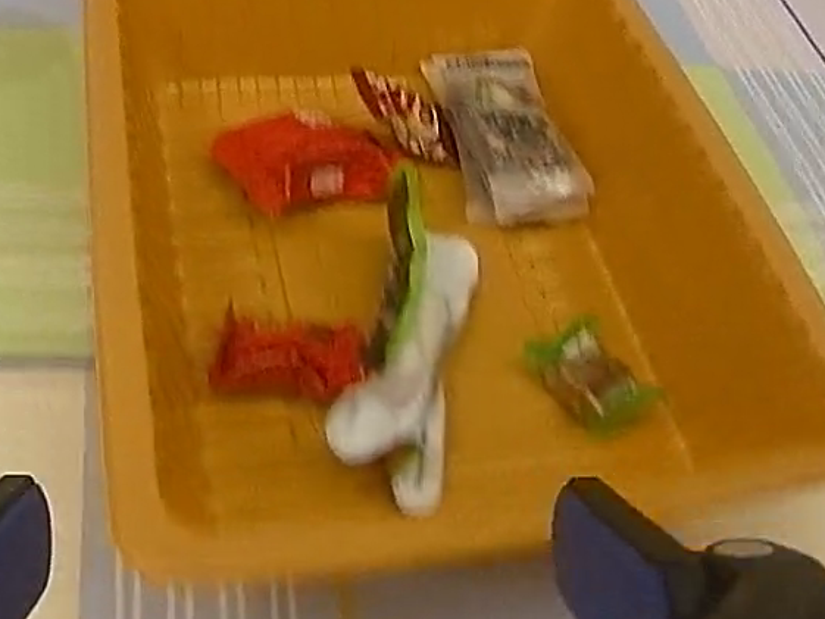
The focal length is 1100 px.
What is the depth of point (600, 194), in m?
0.411
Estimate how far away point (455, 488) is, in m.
0.329
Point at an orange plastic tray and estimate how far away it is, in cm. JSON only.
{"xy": [715, 168], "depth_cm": 35.2}
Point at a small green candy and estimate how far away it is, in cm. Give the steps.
Position in the image: (593, 384)
Edge pixels: (548, 339), (635, 425)
Size in pixels = sqrt((635 - 548)^2 + (425 - 339)^2) = 122 px
Actual size: about 4.1 cm
Distance = focal length * actual size / size in pixels = 1100 * 4.1 / 122 = 37.0 cm
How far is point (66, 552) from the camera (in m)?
0.304
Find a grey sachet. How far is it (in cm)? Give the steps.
Position in the image: (509, 138)
Edge pixels: (456, 154), (555, 121)
Size in pixels = sqrt((555 - 456)^2 + (154 - 121)^2) = 104 px
Actual size: about 4.2 cm
Distance = focal length * actual size / size in pixels = 1100 * 4.2 / 104 = 44.4 cm
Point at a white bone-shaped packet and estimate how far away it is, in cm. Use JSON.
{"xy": [406, 381], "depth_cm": 32.6}
